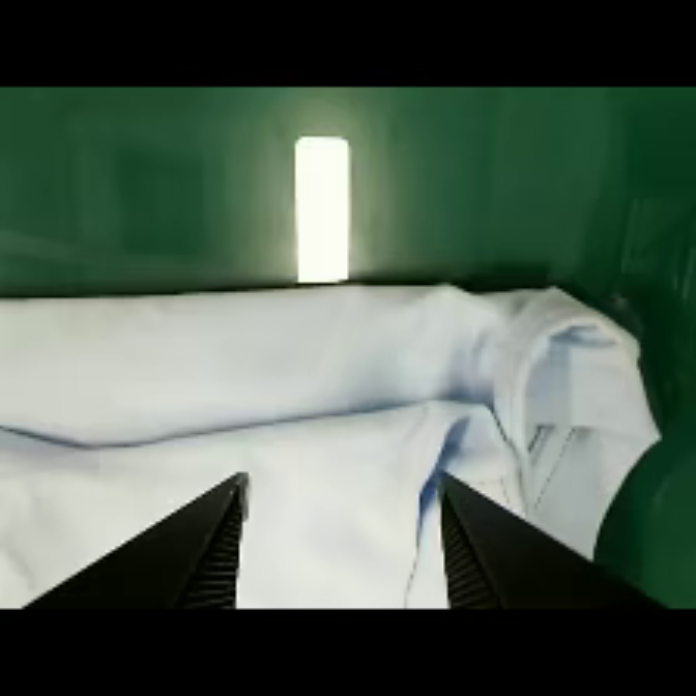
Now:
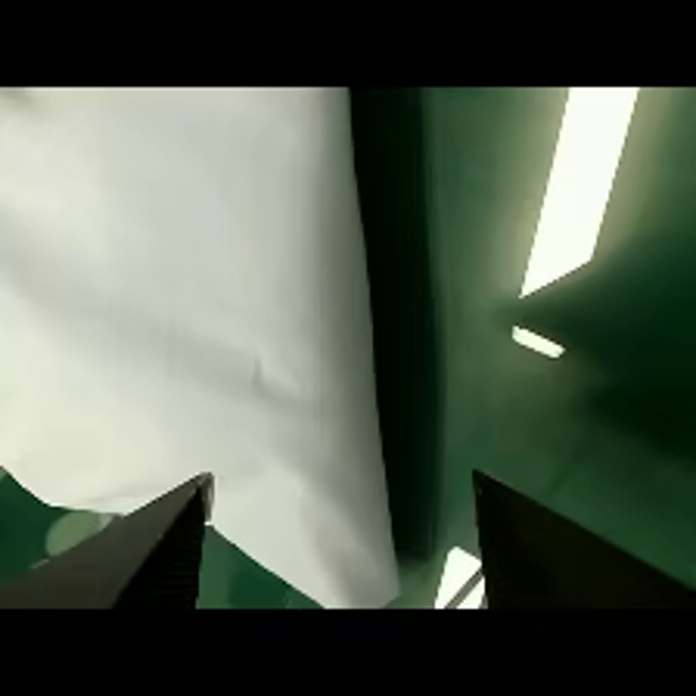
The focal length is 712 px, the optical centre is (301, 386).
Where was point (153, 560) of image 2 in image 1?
on the gripper
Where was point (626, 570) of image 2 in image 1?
on the gripper
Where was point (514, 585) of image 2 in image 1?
on the gripper
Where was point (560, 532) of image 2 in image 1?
on the gripper
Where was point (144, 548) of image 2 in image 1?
on the gripper
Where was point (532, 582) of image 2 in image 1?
on the gripper
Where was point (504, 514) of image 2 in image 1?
on the gripper
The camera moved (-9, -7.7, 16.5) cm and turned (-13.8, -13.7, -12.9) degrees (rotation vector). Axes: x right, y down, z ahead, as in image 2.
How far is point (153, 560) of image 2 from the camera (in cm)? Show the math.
Same point in image 1: it moves with the camera, so can't triangulate
Depth: about 13.0 cm
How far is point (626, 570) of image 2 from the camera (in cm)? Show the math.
Same point in image 1: it moves with the camera, so can't triangulate
Depth: about 11.3 cm
